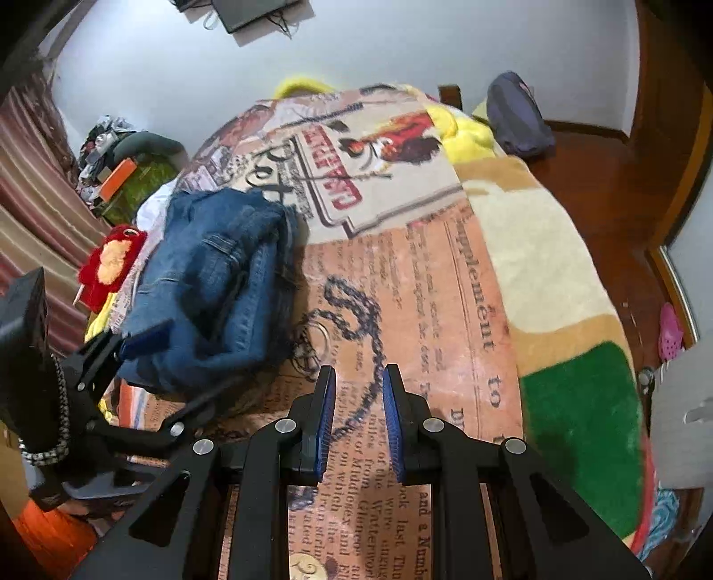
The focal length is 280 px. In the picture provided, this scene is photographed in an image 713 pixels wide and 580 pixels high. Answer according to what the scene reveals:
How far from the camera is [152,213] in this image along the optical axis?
766 millimetres

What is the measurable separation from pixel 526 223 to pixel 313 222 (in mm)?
245

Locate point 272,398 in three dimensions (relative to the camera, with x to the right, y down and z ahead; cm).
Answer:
(-7.6, 8.4, 21.9)

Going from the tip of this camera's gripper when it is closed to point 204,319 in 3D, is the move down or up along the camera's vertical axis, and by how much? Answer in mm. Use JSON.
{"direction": "up", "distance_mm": 22}

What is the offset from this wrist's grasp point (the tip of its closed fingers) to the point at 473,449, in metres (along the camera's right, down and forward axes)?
(0.033, 0.008, -0.061)

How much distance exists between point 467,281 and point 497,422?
12.1 centimetres

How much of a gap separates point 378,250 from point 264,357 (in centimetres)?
15.7

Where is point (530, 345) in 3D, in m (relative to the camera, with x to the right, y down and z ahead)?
(0.135, 0.034, 0.183)

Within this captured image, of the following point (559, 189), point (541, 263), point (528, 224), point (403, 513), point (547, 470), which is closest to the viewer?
point (547, 470)

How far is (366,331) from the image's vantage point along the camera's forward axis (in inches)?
9.64

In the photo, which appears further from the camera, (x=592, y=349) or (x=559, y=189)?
(x=559, y=189)

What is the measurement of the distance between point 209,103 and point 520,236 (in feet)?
5.74

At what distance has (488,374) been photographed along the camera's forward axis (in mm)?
184

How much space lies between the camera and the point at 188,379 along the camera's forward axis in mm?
166

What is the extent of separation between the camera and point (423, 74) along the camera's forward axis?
1031 millimetres

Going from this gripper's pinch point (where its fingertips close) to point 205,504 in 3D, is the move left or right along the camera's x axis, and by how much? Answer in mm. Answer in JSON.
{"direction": "left", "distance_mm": 38}

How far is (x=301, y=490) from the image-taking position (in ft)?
0.51

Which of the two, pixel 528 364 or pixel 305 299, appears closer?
pixel 528 364

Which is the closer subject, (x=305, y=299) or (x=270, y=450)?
(x=270, y=450)

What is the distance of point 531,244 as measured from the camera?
0.753 ft

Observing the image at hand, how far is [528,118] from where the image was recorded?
2.973 feet

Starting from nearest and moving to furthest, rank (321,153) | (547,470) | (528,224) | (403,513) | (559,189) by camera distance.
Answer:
(547,470) < (403,513) < (528,224) < (321,153) < (559,189)

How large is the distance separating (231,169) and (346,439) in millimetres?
633

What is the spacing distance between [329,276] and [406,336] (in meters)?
0.11

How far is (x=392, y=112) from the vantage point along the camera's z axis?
44.9 centimetres

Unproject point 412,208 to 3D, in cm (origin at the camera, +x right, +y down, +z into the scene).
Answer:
(6.0, -10.5, 29.4)

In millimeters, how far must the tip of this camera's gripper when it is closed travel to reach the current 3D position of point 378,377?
94
